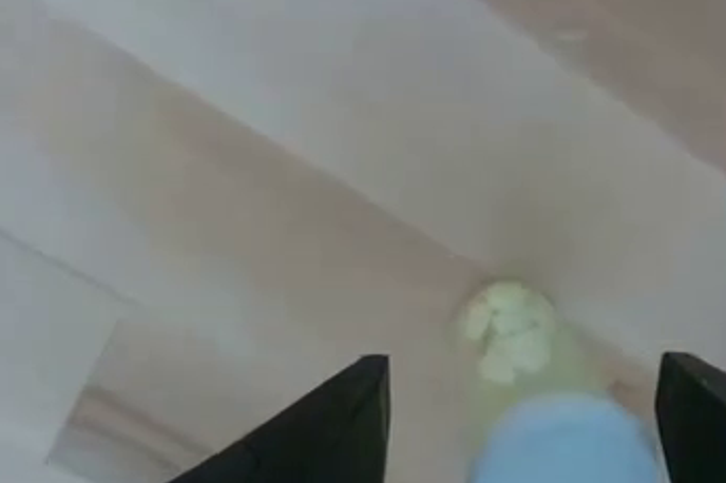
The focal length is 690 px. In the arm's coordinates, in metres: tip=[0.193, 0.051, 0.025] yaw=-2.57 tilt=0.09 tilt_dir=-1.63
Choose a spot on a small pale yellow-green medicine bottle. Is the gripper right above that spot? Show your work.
Small pale yellow-green medicine bottle: at (549, 465)
Spot straight below the gripper: (529, 384)
Gap right in the picture: about 0.001 m
Gap up in the picture: about -0.003 m
Picture right, in the arm's axes = (cos(yaw), sin(yaw)) = (cos(-2.57), sin(-2.57)) = (-0.841, -0.541)
Picture up, in the arm's axes = (-sin(yaw), cos(yaw)) = (0.541, -0.841)
Move = gap right * picture right + gap up * picture up = 0.001 * (-0.841, -0.541) + (-0.003) * (0.541, -0.841) = (-0.002, 0.002) m
New position = tip + move = (0.193, 0.051) + (-0.002, 0.002) = (0.191, 0.053) m
Distance to move = sqrt((-0.002)^2 + 0.002^2) = 0.003 m
Lined up (within 0.02 m)? 0.003 < 0.02, so yes
